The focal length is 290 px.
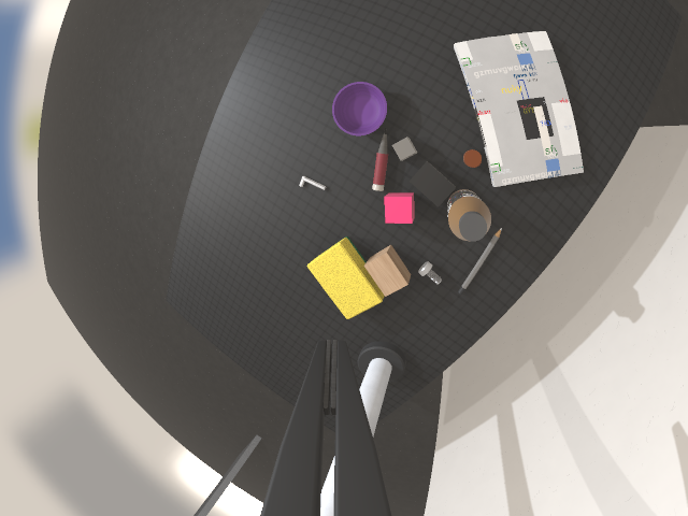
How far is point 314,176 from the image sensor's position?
451mm

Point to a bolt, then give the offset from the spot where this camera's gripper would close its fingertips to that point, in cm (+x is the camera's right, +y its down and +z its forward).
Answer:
(429, 272), offset (13.4, -1.8, 29.6)

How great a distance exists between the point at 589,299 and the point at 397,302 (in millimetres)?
534

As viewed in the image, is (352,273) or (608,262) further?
(608,262)

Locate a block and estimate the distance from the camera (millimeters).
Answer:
[432,184], 372 millimeters

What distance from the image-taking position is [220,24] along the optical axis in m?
1.090

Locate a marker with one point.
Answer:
(381, 165)

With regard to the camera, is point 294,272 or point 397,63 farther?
point 294,272

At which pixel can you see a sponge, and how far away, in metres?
[346, 278], 0.450 metres

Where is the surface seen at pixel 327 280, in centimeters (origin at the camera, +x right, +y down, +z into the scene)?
(-2.6, 3.5, 46.2)

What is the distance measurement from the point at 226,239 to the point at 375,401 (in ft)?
1.337

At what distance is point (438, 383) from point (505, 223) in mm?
1263

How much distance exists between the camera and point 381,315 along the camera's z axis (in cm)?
49.8

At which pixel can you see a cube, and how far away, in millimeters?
(399, 209), 390 millimeters

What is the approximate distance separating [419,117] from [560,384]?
0.624 metres

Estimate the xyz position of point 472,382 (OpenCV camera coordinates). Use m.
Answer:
(0.428, 0.414, 0.853)

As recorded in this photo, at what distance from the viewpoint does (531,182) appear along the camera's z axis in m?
0.348

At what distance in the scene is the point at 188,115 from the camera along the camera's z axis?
4.360ft

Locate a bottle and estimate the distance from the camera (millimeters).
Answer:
(471, 219), 281 millimeters

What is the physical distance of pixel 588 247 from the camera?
65.4cm

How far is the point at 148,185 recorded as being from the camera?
1596 mm

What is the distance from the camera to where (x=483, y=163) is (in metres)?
0.365

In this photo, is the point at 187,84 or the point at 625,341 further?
the point at 187,84
